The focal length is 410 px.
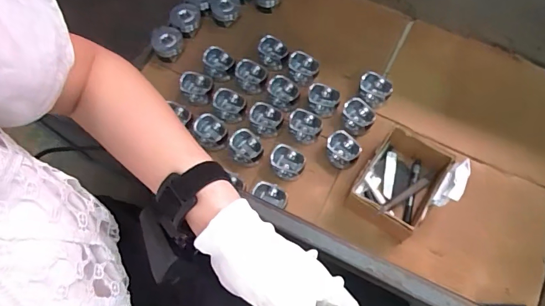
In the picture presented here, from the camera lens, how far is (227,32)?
1.084m

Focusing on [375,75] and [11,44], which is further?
[375,75]

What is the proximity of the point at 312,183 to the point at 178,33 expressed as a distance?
0.504 meters

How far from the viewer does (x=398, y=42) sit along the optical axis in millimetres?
1050

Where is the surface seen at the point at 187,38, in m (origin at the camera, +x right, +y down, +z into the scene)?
(-0.216, -0.292, 1.049)

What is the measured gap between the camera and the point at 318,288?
292 millimetres

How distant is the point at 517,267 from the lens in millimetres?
846

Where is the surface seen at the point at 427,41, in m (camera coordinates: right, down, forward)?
(0.398, -0.286, 1.037)

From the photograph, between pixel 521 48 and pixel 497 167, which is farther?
pixel 521 48

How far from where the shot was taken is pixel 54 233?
278mm

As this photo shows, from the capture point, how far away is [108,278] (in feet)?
1.125

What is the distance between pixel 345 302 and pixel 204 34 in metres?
0.902

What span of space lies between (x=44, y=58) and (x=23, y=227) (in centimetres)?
10.8

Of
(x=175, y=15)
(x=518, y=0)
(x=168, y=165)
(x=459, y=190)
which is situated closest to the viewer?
(x=168, y=165)

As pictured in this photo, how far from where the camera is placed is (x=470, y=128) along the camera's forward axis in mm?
949

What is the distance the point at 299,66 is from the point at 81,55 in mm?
701

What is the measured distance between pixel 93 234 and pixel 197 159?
10.6 cm

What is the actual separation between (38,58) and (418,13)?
1006mm

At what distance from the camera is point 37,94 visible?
260 mm

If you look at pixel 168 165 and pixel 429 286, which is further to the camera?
pixel 429 286

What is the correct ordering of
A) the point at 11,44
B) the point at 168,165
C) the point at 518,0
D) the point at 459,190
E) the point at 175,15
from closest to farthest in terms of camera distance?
the point at 11,44 < the point at 168,165 < the point at 459,190 < the point at 518,0 < the point at 175,15

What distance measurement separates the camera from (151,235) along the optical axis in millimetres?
345

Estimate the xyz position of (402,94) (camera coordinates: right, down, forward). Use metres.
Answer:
(0.323, -0.145, 1.002)
